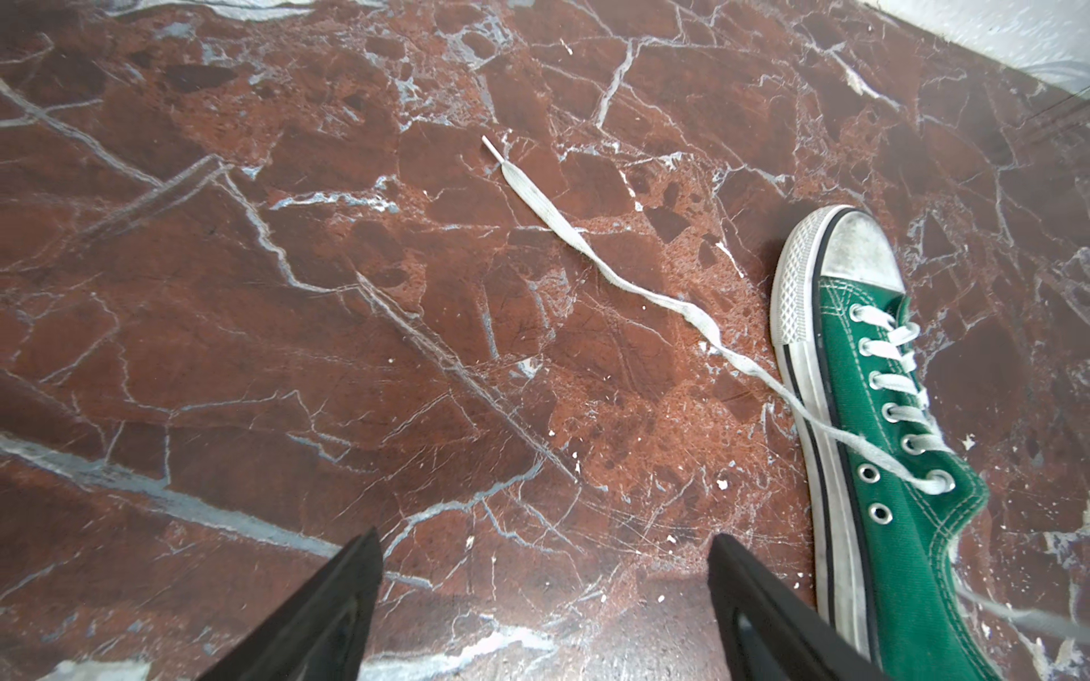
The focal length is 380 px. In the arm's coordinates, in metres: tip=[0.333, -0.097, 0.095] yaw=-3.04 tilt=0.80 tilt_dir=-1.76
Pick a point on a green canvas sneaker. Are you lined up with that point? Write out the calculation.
Green canvas sneaker: at (887, 528)
Where the gripper would land if lowered vertically: (484, 515)
Offset right in the image: about 0.190 m
Offset up in the image: about -0.009 m
Image right, in the arm's axes = (cos(yaw), sin(yaw)) = (cos(-3.04), sin(-3.04)) = (-0.995, -0.101)
Image up, in the arm's axes = (-sin(yaw), cos(yaw)) = (0.101, -0.995)
Move = offset right * image right + offset up * image up = 0.190 * (-0.995, -0.101) + (-0.009) * (0.101, -0.995) = (-0.190, -0.010) m
Goal = tip + move = (0.333, -0.097) + (-0.190, -0.010) = (0.143, -0.107) m
Length of the move = sqrt((-0.190)^2 + (-0.010)^2) = 0.190 m
Lined up (within 0.02 m)? 0.190 >= 0.02, so no
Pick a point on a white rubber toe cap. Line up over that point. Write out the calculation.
White rubber toe cap: at (860, 259)
Where the gripper would land if lowered vertically: (484, 515)
Offset right in the image: about 0.208 m
Offset up in the image: about 0.126 m
Image right, in the arm's axes = (cos(yaw), sin(yaw)) = (cos(-3.04), sin(-3.04)) = (-0.995, -0.101)
Image up, in the arm's axes = (-sin(yaw), cos(yaw)) = (0.101, -0.995)
Move = offset right * image right + offset up * image up = 0.208 * (-0.995, -0.101) + 0.126 * (0.101, -0.995) = (-0.194, -0.146) m
Goal = tip + move = (0.333, -0.097) + (-0.194, -0.146) = (0.139, -0.243) m
Length of the move = sqrt((-0.194)^2 + (-0.146)^2) = 0.243 m
Lined up to begin with (within 0.02 m)? 0.243 >= 0.02, so no
